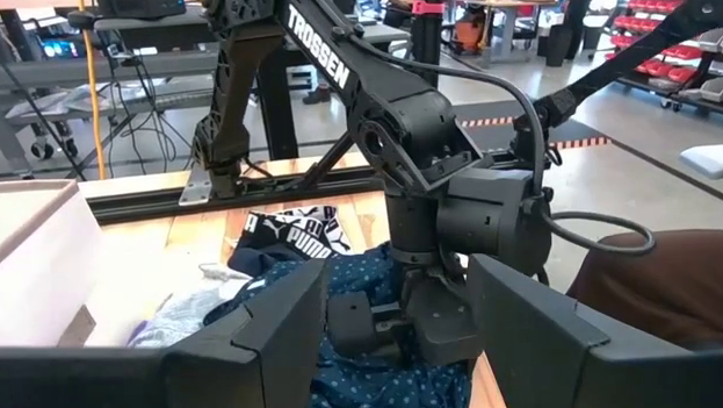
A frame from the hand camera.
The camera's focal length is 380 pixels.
**Which is nearer in depth, point (510,217) or point (398,193)?**
Point (510,217).

**What depth would a depth sensor at the camera report for point (320,208)? (in cm)**
64.3 centimetres.

**Estimate how far from the lens point (208,116) is. (in cm)**
58.1 centimetres.

**Which is nearer to the camera, would you say: point (163,230) or point (564,274)?**
Point (163,230).

**Compute the depth of point (78,341) in camera coordinates. (in cm)**
33.2 centimetres.

**What is the direct line distance between point (510,217) and point (564,274)? (in cm)**
173.8 centimetres.

